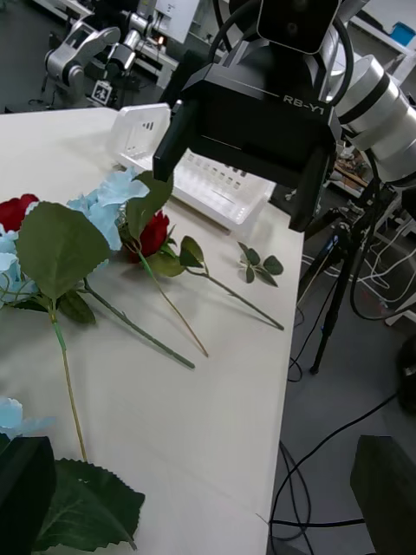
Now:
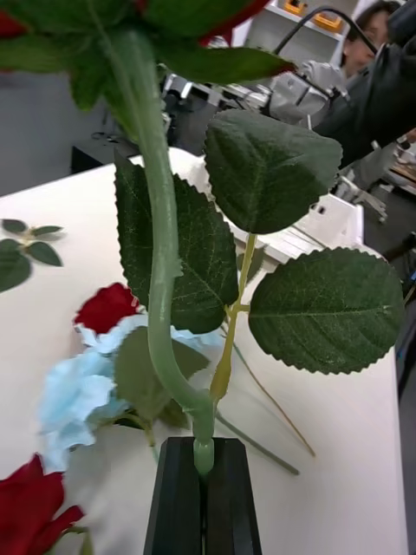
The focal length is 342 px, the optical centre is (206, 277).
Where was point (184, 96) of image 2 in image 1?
[126, 67]
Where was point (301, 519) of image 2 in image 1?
[189, 397]
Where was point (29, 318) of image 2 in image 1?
out of view
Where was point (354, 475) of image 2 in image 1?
[242, 373]
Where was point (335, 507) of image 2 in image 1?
[221, 392]
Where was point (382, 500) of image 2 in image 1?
[263, 391]
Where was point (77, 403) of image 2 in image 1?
out of view
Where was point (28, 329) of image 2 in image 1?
out of view
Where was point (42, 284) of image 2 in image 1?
out of view
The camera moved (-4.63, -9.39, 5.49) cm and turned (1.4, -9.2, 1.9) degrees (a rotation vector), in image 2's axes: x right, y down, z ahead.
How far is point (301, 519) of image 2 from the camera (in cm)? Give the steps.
In image 1: (189, 397)
Lens distortion: small
With the camera's turn undone = (189, 397) rotated by (-1.4, 9.2, -1.9) degrees = (248, 407)
Parallax in y = 407 − 519 = -112 px
Pixels from centre = 407 − 277 = 130 px
Depth = (focal length × move down − pixels from centre × move ahead) ÷ parallax = (342 × (-9.39) − 130 × 5.49) ÷ (-112) = (-3211.38 − 713.7) ÷ (-112) = -3925.08 ÷ (-112) = 35.0 cm
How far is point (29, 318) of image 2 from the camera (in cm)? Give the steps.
In image 1: out of view, so can't triangulate
Depth ≈ 41.2 cm
